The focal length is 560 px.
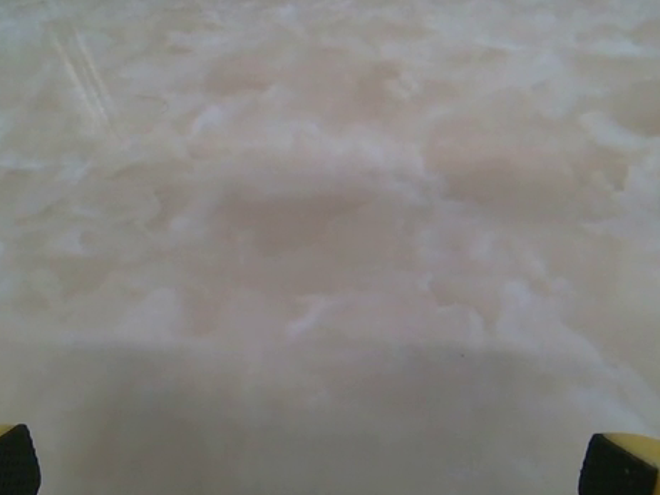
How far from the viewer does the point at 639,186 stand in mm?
199

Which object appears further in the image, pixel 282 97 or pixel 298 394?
pixel 282 97

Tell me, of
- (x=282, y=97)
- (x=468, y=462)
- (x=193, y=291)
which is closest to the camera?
(x=468, y=462)

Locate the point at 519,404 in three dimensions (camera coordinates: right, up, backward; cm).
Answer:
(5.1, -4.2, -15.3)

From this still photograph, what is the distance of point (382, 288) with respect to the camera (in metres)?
0.177

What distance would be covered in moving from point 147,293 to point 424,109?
130 millimetres

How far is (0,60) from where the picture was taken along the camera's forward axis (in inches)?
10.67

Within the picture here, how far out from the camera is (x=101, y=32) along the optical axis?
0.282 meters

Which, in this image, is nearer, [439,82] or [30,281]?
[30,281]

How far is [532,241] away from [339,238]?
0.063 m

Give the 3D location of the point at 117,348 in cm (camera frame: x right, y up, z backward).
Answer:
(-6.5, -3.1, -16.8)

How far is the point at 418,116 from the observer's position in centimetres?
22.8

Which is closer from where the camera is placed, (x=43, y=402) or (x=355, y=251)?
(x=43, y=402)

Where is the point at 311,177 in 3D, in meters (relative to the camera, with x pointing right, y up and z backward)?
(-0.007, 0.026, -0.209)

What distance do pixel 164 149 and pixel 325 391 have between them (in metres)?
0.123

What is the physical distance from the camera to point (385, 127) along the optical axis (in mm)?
224

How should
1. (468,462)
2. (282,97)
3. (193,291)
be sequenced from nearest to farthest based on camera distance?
(468,462), (193,291), (282,97)

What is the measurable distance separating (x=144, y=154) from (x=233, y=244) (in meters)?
0.063

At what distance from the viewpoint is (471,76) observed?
242mm

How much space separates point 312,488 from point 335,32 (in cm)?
20.8

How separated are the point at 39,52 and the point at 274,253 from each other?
183 mm

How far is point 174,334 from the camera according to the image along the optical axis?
0.170m

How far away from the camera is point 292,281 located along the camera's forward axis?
0.592 ft
